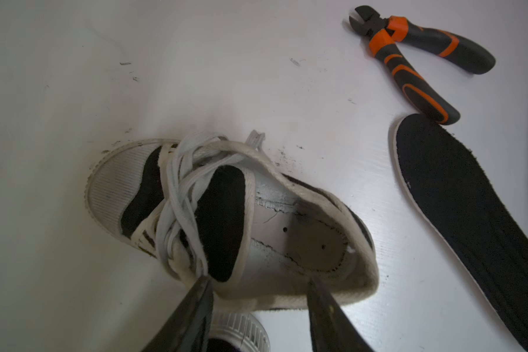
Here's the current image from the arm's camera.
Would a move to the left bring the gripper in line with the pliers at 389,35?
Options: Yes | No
No
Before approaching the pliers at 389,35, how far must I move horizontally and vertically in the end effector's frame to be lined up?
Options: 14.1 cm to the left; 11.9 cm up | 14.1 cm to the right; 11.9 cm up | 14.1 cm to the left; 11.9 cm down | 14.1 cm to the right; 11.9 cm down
14.1 cm to the right; 11.9 cm up
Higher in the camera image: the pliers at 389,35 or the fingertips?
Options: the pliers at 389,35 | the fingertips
the pliers at 389,35
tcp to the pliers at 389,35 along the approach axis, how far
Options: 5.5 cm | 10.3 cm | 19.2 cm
19.2 cm
